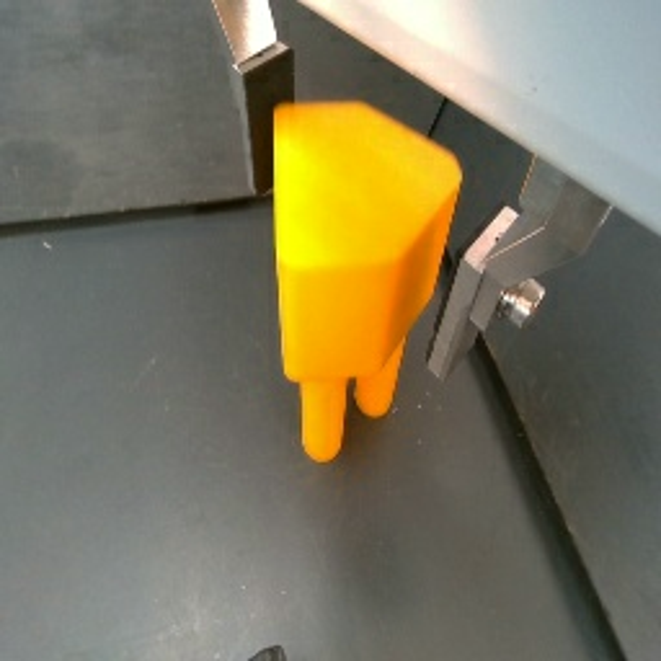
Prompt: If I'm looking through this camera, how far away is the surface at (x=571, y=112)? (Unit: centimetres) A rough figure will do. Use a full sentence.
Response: Relative to the camera, the surface at (x=571, y=112) sits at a depth of 6 centimetres.

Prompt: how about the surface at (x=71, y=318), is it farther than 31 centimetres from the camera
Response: No

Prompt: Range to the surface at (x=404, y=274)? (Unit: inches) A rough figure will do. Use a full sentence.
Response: Measured from the camera, the surface at (x=404, y=274) is 5 inches away.

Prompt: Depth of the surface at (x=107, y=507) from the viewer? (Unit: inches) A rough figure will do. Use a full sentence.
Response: The surface at (x=107, y=507) appears at a camera distance of 7 inches.

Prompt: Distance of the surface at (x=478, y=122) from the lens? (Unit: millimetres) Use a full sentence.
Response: From the viewpoint of this photo, the surface at (x=478, y=122) is 254 millimetres away.

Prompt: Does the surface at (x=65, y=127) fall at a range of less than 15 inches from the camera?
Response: Yes

